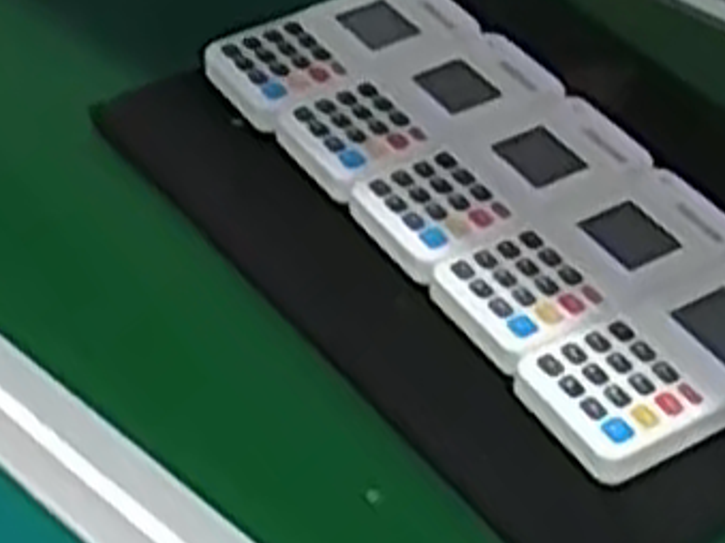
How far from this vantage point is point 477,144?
674 millimetres

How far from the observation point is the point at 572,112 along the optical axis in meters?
0.686

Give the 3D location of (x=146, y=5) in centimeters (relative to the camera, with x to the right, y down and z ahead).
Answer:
(-25.6, -31.6, 188.3)

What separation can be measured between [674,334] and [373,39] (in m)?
0.221

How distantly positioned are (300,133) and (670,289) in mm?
182

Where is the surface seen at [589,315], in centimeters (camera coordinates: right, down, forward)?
(8.6, 1.7, 59.6)

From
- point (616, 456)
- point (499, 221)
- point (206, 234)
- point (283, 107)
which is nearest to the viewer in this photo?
point (616, 456)

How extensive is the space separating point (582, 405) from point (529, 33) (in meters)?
0.228

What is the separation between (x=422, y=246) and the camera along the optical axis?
2.068ft

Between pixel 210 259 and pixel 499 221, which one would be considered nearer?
pixel 499 221

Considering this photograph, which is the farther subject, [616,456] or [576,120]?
[576,120]

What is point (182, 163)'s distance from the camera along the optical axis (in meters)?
0.749

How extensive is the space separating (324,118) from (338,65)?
3.2cm

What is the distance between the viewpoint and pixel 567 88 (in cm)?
69.7

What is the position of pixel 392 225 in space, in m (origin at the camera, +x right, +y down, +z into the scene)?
(0.012, -0.019, 0.643)

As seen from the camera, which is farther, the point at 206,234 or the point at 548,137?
the point at 206,234

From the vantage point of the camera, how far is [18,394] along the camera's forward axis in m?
0.610

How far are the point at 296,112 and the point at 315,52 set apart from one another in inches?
1.39

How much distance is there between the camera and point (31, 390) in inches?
24.02

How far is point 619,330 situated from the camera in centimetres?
58.8

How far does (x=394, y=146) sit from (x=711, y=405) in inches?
7.57

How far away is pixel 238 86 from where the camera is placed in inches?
28.09

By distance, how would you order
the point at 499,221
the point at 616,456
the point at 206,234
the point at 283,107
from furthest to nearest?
1. the point at 206,234
2. the point at 283,107
3. the point at 499,221
4. the point at 616,456
